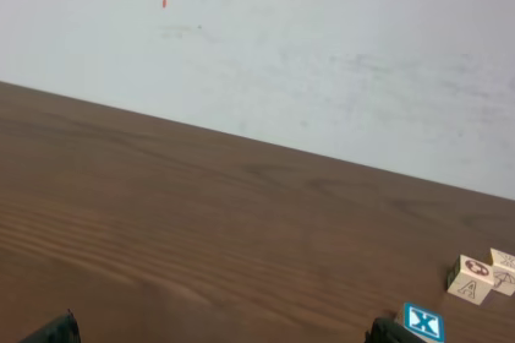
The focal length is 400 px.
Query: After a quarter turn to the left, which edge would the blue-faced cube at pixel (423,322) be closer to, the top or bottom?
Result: top
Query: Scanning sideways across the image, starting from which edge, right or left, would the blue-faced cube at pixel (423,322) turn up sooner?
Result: right
